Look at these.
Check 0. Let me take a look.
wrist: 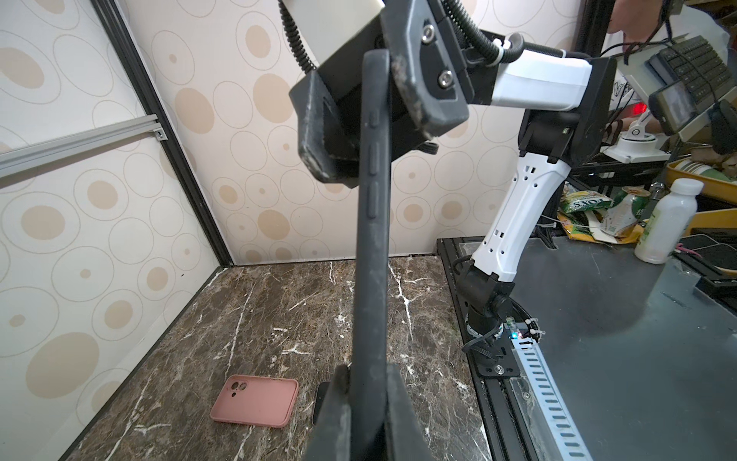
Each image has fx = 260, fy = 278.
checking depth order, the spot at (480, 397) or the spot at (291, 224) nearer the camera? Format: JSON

{"estimate": "spot at (480, 397)"}

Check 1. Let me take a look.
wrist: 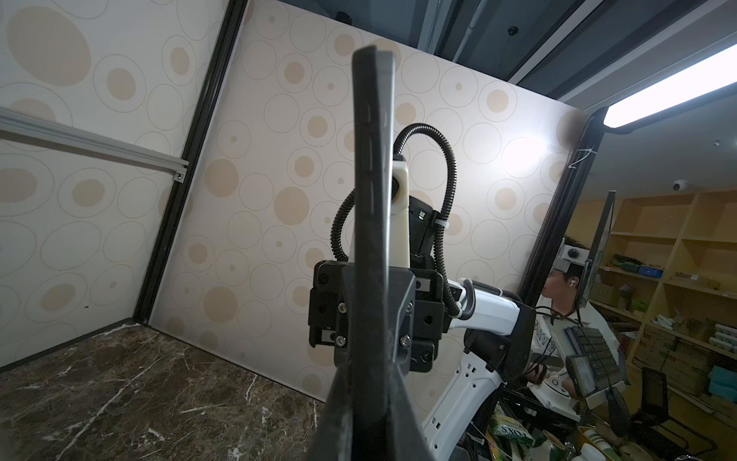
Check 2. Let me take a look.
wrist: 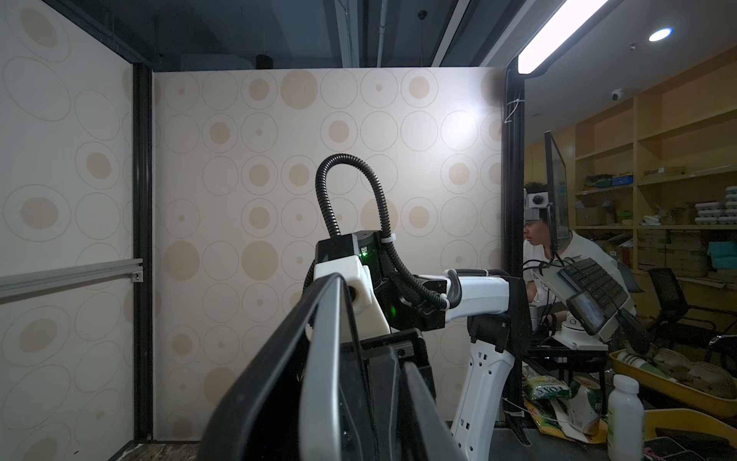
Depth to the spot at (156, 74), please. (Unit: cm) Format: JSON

{"estimate_cm": 74.3}

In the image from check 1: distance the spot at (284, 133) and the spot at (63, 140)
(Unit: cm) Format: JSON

{"estimate_cm": 43.4}

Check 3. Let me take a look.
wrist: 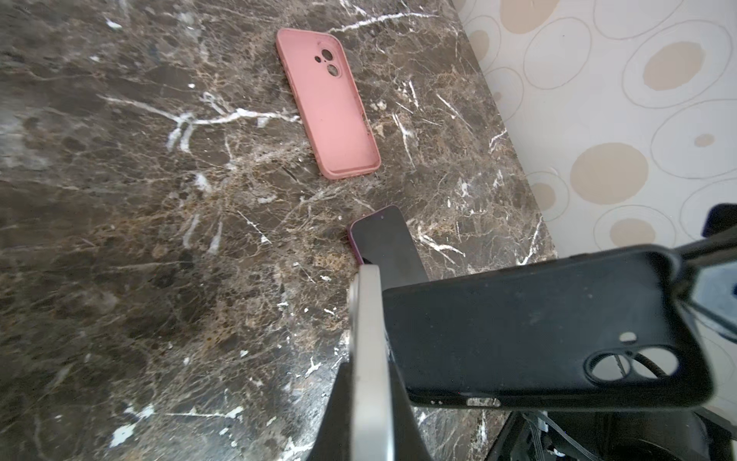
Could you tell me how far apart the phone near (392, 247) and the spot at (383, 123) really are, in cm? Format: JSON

{"estimate_cm": 14.8}

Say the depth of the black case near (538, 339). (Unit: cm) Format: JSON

{"estimate_cm": 13.5}

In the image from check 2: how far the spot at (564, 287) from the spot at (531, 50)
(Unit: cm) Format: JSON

{"estimate_cm": 53.4}

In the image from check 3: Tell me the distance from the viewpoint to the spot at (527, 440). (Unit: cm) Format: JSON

{"estimate_cm": 30.5}

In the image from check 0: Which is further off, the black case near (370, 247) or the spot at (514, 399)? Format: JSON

{"estimate": "spot at (514, 399)"}

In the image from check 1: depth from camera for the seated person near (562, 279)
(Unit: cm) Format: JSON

{"estimate_cm": 69.6}

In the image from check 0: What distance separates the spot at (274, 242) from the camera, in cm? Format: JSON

{"estimate_cm": 87.1}

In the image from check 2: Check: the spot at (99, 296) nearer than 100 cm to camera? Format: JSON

{"estimate": true}

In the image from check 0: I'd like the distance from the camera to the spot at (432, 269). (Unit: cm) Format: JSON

{"estimate_cm": 69.6}

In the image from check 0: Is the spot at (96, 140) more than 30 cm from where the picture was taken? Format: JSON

{"estimate": true}

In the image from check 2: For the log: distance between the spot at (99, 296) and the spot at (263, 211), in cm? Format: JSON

{"estimate_cm": 41.7}

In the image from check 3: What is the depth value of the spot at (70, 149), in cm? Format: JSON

{"estimate_cm": 15.8}

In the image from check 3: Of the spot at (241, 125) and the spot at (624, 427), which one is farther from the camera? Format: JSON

{"estimate": "spot at (624, 427)"}

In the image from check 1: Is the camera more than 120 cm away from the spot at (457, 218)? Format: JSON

{"estimate": false}

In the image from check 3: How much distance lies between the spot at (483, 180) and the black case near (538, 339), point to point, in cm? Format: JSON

{"estimate_cm": 31.4}

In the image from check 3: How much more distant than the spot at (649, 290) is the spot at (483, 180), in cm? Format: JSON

{"estimate_cm": 29.3}

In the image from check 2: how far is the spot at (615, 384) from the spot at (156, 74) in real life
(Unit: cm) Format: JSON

{"estimate_cm": 140.6}

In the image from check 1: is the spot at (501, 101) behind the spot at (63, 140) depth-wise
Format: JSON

{"estimate": true}

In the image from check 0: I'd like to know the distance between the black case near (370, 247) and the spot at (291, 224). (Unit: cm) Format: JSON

{"estimate_cm": 78.5}

